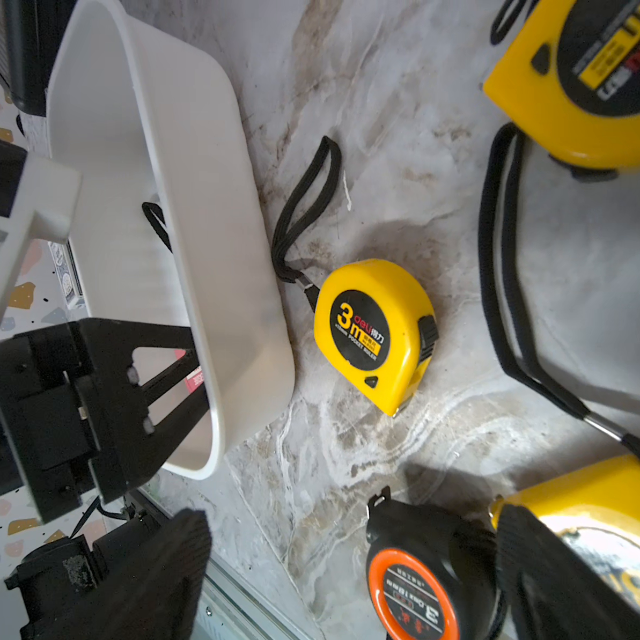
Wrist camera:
1. Compute the x-y correction (tool frame, no approach) needed to point the gripper at the tape measure at (614, 79).
Right by 6.3 centimeters / up by 9.7 centimeters
2. Depth of the tape measure at (614, 79) from the viewer?
8.9 centimeters
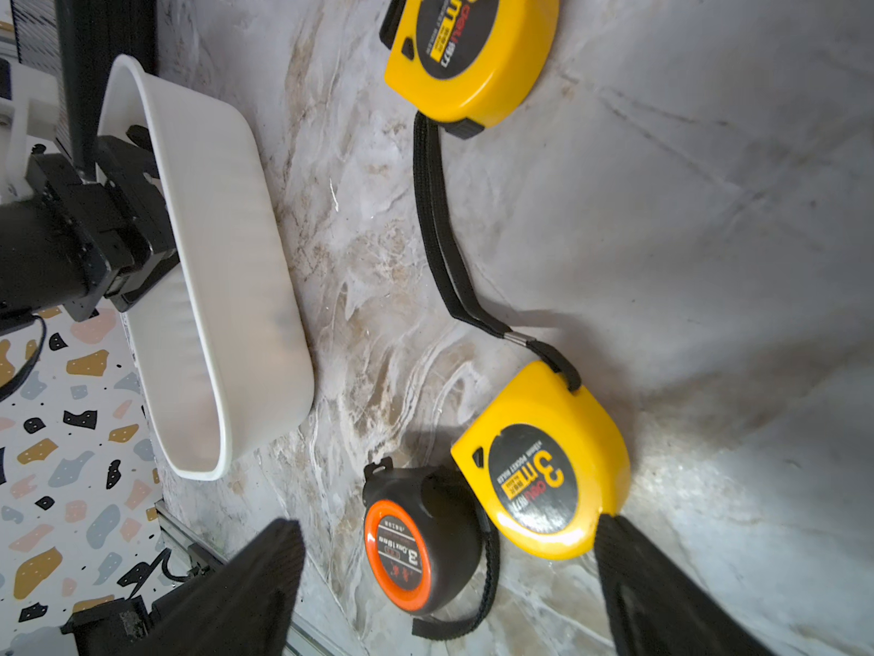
3. Compute the x-y correction (tool frame, no approach) needed to point the gripper at the tape measure at (467, 48).
Right by 0.4 centimeters / up by 10.9 centimeters
4. Depth of the tape measure at (467, 48) from the viewer?
11.7 centimeters
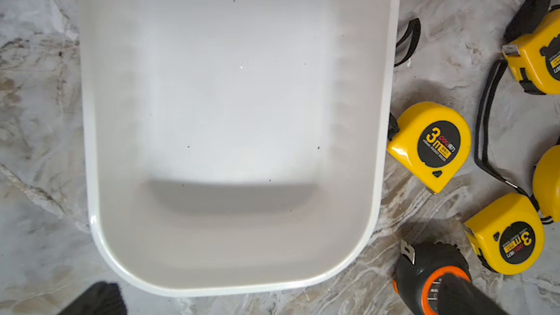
5. Compute the x-y correction (tool frame, no approach) needed to point the gripper at the tape measure at (549, 44).
Right by 20.6 centimeters / up by 1.6 centimeters
6. Depth of the tape measure at (549, 44) from the viewer?
25.3 centimeters
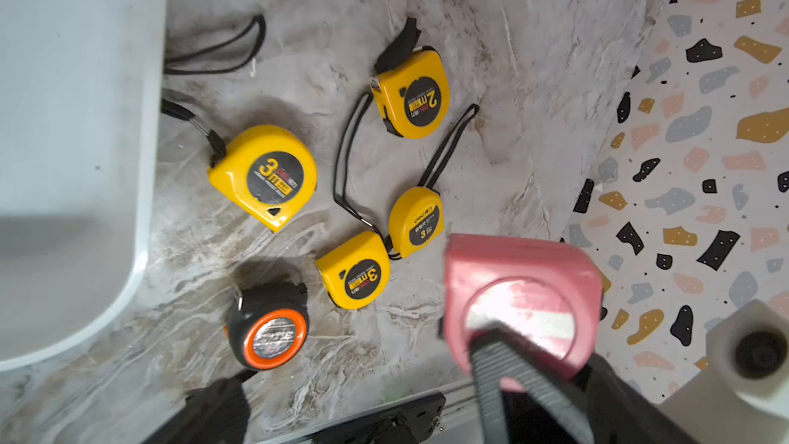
7. Compute the x-y correction (tool frame, no approach) needed to point the gripper at the pink tape measure.
Right by 3.9 centimeters / up by 0.1 centimeters
8. Depth of the pink tape measure from the viewer?
13.1 centimeters
